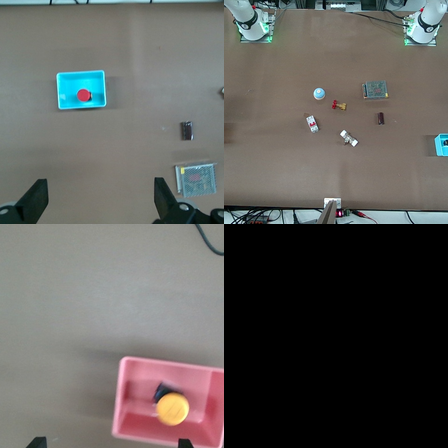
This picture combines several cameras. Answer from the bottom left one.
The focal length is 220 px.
Sideways, where's the pink box at (x=220, y=409) compared to the fingertips? Reply in plain English. That's 13.5 cm to the right.
Estimate the straight-line distance from the gripper tips to the yellow button at (x=172, y=409). Reply in plain English. Close to 12.4 cm.
how far in front of the tool tip is the pink box at (x=220, y=409), along the approach
Reply in plain English. Something like 13.3 cm.
